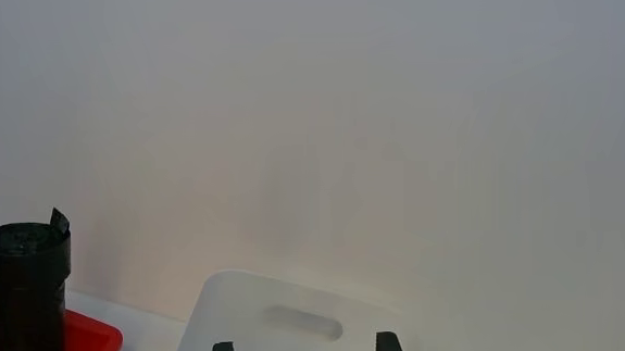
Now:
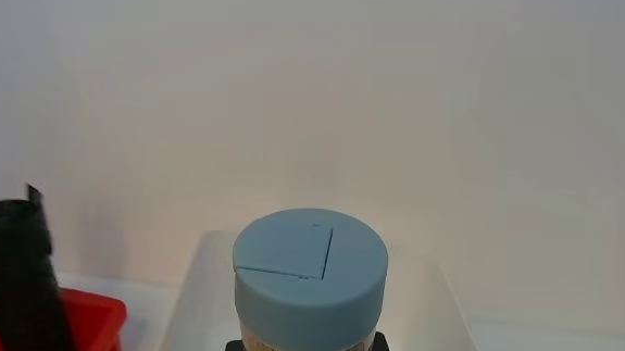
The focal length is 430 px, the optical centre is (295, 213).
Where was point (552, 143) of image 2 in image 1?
[535, 245]
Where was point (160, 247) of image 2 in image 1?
[157, 277]
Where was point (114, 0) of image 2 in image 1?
[168, 54]
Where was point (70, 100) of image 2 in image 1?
[103, 131]
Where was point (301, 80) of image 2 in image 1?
[323, 153]
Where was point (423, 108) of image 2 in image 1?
[427, 195]
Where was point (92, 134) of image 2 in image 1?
[118, 165]
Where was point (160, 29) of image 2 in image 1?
[204, 87]
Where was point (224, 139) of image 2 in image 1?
[241, 191]
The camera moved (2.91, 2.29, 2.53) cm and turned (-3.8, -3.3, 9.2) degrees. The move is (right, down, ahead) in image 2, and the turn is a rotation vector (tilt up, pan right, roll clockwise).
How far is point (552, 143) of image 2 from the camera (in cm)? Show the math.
Match in image 1: (535, 245)
Lens distortion: small
Without the rotation = (535, 245) rotated by (3.8, 3.3, -9.2) degrees = (568, 175)
Shift in y = 175 - 143 = 32 px
Pixels from centre = 175 - 213 = -38 px
Depth = (focal length * move down - pixels from centre * move ahead) / shift = (430 * 2.29 - (-38) * 2.53) / 32 = (984.7 - (-96.14)) / 32 = 1080.84 / 32 = 33.8 cm
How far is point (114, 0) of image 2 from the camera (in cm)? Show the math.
Match in image 1: (168, 54)
Lens distortion: small
Without the rotation = (168, 54) rotated by (3.8, 3.3, -9.2) degrees = (165, 45)
Shift in x = 165 - 114 = 51 px
Pixels from centre = 165 - 295 = -130 px
Depth = (focal length * move right - pixels from centre * move ahead) / shift = (430 * 2.91 - (-130) * 2.53) / 51 = (1251.3 - (-328.9)) / 51 = 1580.2 / 51 = 31.0 cm
